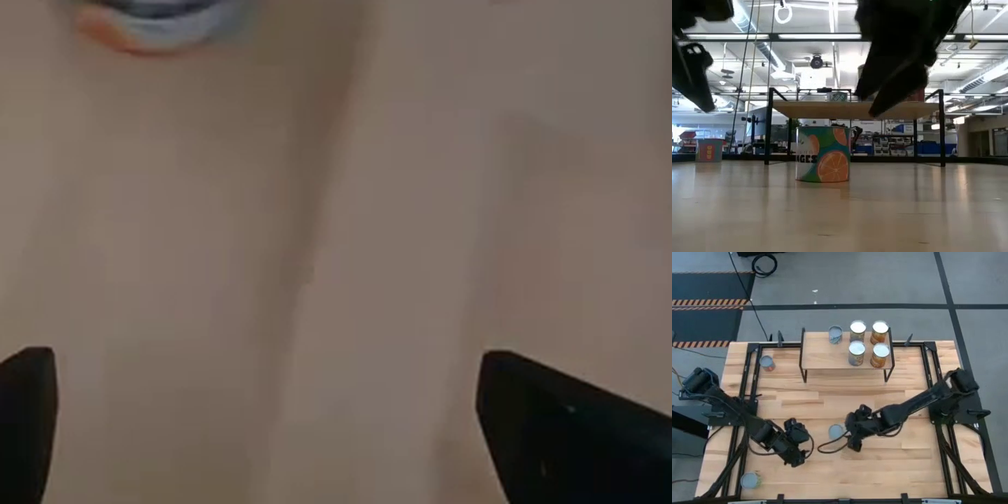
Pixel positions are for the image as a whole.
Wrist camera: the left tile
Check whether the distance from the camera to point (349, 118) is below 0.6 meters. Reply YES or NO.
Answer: YES
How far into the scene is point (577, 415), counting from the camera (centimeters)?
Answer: 8.8 centimeters
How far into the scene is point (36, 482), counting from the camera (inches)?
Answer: 3.6 inches
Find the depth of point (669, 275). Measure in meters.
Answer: 0.244 meters
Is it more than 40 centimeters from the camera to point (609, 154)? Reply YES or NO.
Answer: NO
